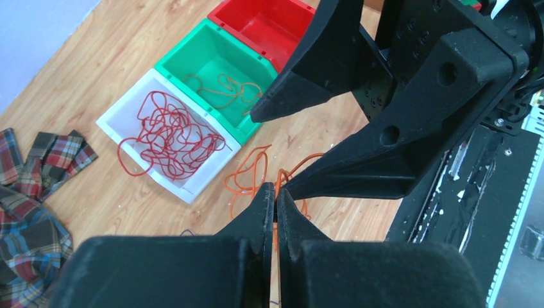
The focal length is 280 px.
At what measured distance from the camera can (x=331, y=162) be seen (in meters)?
0.140

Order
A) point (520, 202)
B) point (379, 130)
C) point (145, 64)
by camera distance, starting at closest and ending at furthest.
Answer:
point (379, 130) < point (520, 202) < point (145, 64)

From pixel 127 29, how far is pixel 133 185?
0.323 meters

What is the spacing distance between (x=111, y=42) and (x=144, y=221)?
0.365 m

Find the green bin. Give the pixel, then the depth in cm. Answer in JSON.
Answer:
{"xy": [212, 58], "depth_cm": 51.3}

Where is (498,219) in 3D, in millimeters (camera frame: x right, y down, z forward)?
(336, 95, 416)

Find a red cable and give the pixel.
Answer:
(170, 131)

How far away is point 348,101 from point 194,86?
0.911 feet

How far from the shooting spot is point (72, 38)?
554 mm

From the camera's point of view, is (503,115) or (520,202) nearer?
(520,202)

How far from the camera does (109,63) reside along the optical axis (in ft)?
1.749

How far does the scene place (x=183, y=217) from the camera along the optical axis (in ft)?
1.461

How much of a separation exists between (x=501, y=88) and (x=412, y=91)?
2.8cm

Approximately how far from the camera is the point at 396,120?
0.116 metres

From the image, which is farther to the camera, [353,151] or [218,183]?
[218,183]

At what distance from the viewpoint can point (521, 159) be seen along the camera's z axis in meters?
0.438

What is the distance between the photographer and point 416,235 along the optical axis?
42.1 centimetres

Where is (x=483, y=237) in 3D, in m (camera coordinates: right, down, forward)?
(0.310, 0.121, 0.410)

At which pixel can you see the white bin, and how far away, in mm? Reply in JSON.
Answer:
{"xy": [192, 192], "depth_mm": 419}

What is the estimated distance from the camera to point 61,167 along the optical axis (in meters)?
0.465
